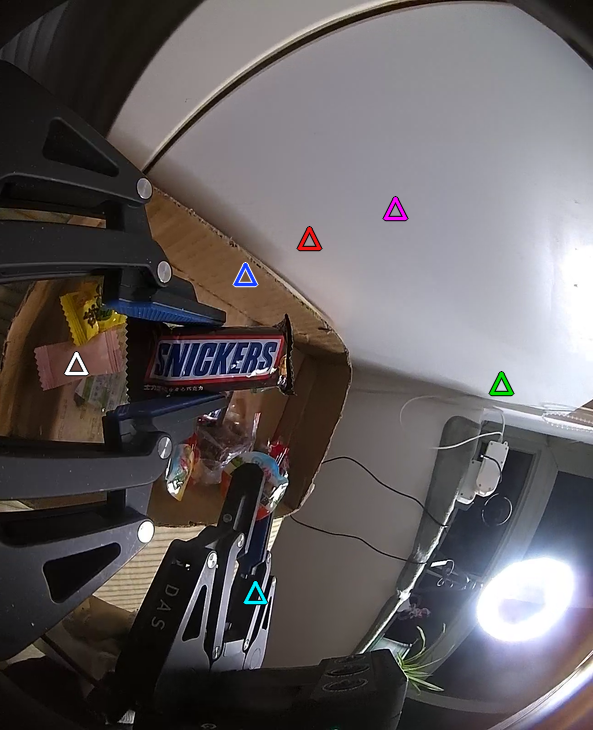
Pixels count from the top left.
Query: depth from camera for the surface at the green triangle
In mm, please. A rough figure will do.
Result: roughly 354 mm
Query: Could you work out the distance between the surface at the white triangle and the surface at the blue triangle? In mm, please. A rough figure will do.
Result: roughly 116 mm
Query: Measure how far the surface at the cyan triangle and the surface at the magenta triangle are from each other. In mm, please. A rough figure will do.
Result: roughly 246 mm
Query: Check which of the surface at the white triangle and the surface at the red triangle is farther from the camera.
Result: the surface at the red triangle
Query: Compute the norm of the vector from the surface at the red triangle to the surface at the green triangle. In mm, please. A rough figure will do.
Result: roughly 378 mm
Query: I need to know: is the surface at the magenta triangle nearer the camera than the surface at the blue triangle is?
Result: yep
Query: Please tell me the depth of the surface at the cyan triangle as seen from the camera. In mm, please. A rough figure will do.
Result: roughly 128 mm
